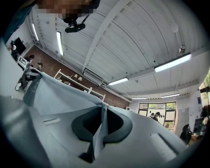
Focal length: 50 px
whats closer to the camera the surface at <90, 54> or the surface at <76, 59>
the surface at <90, 54>
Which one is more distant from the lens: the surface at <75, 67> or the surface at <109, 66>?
the surface at <75, 67>
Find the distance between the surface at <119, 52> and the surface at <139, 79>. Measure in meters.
around 1.59 m
